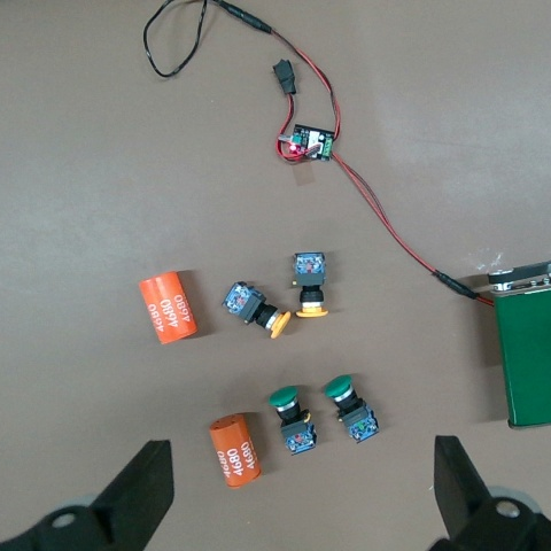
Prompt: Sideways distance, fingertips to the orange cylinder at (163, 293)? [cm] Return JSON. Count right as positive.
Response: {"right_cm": -19.4}

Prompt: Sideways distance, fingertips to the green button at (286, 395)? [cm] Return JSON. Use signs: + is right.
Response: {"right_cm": -5.0}

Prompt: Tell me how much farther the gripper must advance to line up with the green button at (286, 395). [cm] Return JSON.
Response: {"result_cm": 37.8}

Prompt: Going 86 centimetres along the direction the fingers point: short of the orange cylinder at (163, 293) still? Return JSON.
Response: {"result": false}

